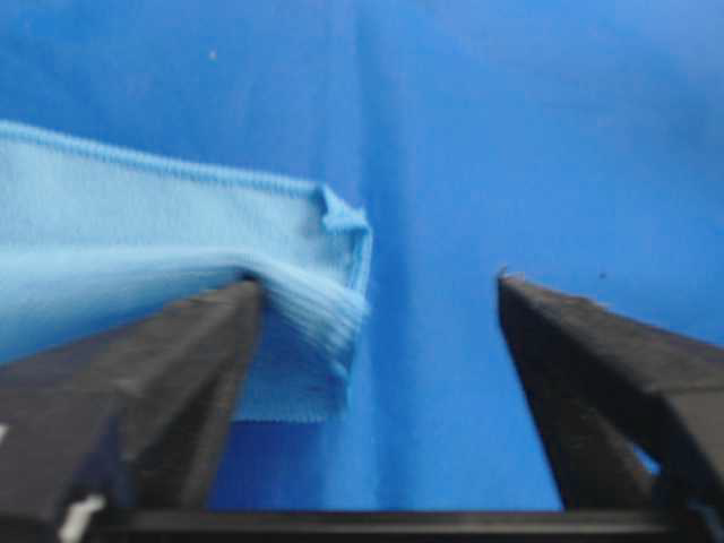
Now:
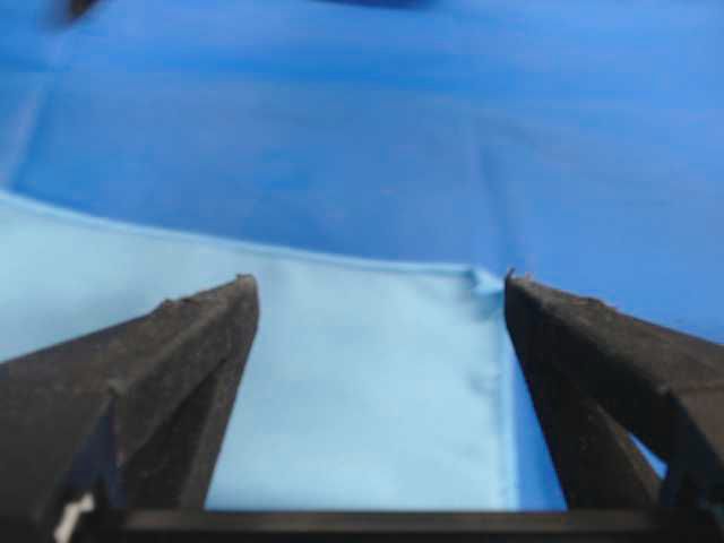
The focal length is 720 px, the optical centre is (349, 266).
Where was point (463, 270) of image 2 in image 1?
[309, 190]
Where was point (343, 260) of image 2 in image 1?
[128, 158]
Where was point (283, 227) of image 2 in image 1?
[43, 101]
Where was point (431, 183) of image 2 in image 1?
[279, 55]
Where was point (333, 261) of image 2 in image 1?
[111, 159]
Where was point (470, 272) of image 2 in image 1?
[318, 193]
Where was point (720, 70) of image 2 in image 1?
out of view
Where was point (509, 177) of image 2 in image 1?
[390, 56]
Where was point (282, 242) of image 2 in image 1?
[37, 123]
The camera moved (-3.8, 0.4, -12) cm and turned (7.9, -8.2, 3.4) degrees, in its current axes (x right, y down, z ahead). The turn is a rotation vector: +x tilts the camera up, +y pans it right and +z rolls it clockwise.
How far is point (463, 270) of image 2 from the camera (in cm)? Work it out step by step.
Same point in image 1: (309, 190)
Lens distortion: small
With the camera's turn undone = (309, 190) rotated by (-7.9, 8.2, -3.4) degrees = (411, 289)
Disparity in x = 411 − 463 = -52 px
Pixels from centre = 411 − 349 = 62 px
Depth = (focal length × move right − pixels from centre × move ahead) ÷ disparity = (720 × (-3.8) − 62 × (-12)) ÷ (-52) = (-2736 − (-744)) ÷ (-52) = -1992 ÷ (-52) = 38.3 cm
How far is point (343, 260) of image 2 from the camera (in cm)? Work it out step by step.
Same point in image 1: (128, 158)
Lens distortion: small
With the camera's turn undone = (128, 158) rotated by (-7.9, 8.2, -3.4) degrees = (236, 270)
Disparity in x = 236 − 343 = -107 px
Pixels from centre = 236 − 349 = -113 px
Depth = (focal length × move right − pixels from centre × move ahead) ÷ disparity = (720 × (-3.8) − (-113) × (-12)) ÷ (-107) = (-2736 − 1356) ÷ (-107) = -4092 ÷ (-107) = 38.2 cm
